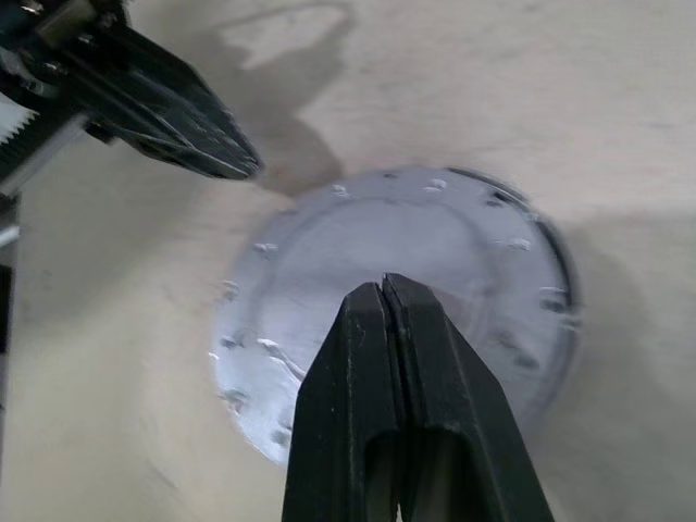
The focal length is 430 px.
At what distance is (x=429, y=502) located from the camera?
0.062 m

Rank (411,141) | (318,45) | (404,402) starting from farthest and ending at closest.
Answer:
(318,45)
(411,141)
(404,402)

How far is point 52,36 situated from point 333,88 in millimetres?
119

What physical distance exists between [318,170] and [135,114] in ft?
0.254

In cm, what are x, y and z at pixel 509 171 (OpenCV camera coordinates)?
(6.2, -3.3, 15.9)

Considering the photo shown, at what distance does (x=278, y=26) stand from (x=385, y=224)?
19.4cm

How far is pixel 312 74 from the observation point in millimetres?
224

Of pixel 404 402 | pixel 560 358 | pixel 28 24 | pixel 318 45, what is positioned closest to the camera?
pixel 404 402

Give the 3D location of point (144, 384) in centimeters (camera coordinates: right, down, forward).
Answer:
(-7.6, 4.8, 16.3)

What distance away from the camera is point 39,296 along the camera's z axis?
20.9 centimetres

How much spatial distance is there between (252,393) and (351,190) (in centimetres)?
6.7

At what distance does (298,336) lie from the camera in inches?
4.58

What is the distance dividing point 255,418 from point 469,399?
70mm

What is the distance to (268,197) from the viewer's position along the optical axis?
0.622 feet

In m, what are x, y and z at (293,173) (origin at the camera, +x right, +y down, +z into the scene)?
(-0.022, -0.039, 0.192)

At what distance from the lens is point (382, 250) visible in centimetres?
12.1

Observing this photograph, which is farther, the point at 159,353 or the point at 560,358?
the point at 159,353

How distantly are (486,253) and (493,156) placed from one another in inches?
2.66

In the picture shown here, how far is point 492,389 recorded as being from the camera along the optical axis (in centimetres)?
6.4

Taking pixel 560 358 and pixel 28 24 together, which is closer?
pixel 560 358

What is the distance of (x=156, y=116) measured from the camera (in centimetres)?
13.3

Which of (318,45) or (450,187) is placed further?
(318,45)

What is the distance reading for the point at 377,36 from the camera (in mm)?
223
